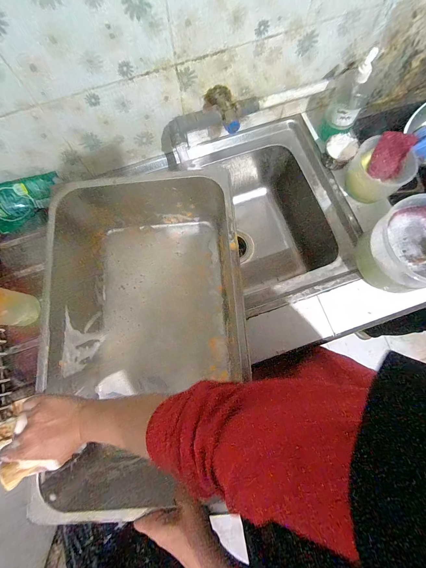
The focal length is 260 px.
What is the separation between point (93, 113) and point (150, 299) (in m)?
0.382

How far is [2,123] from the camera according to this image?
0.466 metres

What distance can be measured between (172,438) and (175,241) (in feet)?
1.353

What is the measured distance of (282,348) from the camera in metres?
0.537

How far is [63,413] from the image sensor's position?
37.2 cm

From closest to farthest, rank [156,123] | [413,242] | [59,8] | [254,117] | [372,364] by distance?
[59,8], [413,242], [156,123], [254,117], [372,364]

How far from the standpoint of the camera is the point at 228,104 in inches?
21.42

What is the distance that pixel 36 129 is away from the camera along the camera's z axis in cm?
49.7

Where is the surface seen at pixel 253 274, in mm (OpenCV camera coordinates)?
(122, -28, 789)

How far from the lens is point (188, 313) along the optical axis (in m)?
0.568

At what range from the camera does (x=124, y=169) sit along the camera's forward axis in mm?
657

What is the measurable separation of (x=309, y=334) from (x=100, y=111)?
1.992 feet

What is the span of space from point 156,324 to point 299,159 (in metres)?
0.547

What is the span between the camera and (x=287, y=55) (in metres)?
0.528

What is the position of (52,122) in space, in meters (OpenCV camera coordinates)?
(-0.305, -0.307, 0.493)

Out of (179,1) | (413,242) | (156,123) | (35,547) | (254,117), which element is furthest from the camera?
(35,547)

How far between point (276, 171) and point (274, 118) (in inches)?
5.18

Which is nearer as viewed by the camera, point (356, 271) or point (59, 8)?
point (59, 8)

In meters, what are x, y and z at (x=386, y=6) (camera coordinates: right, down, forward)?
(0.347, -0.554, 0.520)

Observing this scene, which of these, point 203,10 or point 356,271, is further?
point 356,271

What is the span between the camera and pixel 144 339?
557 millimetres

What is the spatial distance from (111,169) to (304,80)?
1.632ft

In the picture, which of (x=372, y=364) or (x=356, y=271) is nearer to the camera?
(x=356, y=271)
